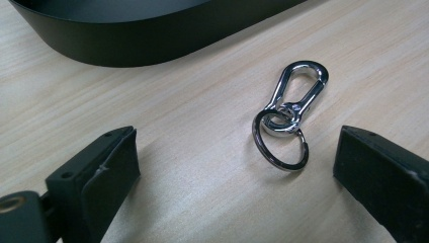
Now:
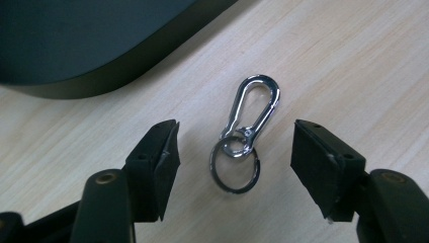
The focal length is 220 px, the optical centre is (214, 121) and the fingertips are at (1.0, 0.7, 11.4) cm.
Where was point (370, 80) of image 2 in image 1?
[423, 82]
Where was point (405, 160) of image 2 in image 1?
out of view
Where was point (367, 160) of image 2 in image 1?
out of view
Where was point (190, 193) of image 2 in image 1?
[222, 172]
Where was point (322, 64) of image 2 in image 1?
[366, 64]
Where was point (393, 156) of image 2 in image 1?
out of view
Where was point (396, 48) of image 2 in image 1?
out of view
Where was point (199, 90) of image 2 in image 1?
[241, 73]
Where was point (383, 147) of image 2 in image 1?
out of view
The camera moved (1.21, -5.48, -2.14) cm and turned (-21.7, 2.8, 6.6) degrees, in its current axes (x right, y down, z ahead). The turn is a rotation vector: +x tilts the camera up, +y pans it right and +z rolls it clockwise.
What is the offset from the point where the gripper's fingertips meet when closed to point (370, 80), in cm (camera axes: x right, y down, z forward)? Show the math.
In image 1: (423, 82)
Lens distortion: small
Corrected for the turn = (423, 82) rotated by (21.7, -2.8, -6.6) degrees = (426, -39)
Disparity in y = -39 − 80 = -119 px
Pixels from centre = -39 − 121 = -160 px
Depth = (focal length × move down − pixels from centre × move ahead) ÷ disparity = (220 × (-5.48) − (-160) × (-2.14)) ÷ (-119) = (-1205.6 − 342.4) ÷ (-119) = -1548 ÷ (-119) = 13.0 cm
Right of the camera = (x − centre x) × depth ÷ focal length = (370 − 214) × 13.0 ÷ 220 = 9.2 cm
Down from the camera = (y − centre y) × depth ÷ focal length = (80 − 121) × 13.0 ÷ 220 = -2.4 cm
From the fingertips = (right, down, depth) − fingertips = (9.2, -2.4, 13.0) − (1.0, 0.7, 11.4) = (8.2, -3.1, 1.6) cm
Is that point where the fingertips would close? no
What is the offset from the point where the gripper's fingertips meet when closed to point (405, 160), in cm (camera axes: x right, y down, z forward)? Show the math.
In image 1: out of view, so can't triangulate
Estimated depth ≈ 12.5 cm
Right of the camera = (x − centre x) × depth ÷ focal length = (405 − 214) × 12.5 ÷ 220 = 10.9 cm
Down from the camera = (y − centre y) × depth ÷ focal length = (160 − 121) × 12.5 ÷ 220 = 2.2 cm
From the fingertips = (right, down, depth) − fingertips = (10.9, 2.2, 12.5) − (1.0, 0.7, 11.4) = (9.9, 1.5, 1.1) cm
Is that point where the fingertips would close? no
